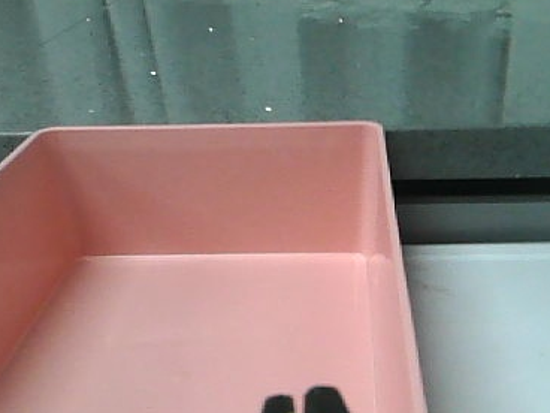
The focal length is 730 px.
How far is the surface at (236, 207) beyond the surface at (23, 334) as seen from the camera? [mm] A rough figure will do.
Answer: by 71 millimeters
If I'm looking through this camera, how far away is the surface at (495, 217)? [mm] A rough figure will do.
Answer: The depth is 545 millimeters.
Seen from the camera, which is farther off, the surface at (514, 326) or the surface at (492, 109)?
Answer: That would be the surface at (492, 109).
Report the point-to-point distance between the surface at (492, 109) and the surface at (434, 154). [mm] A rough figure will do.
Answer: Somewhere around 63 millimeters.
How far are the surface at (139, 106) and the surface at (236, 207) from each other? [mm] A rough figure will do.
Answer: 121 millimeters
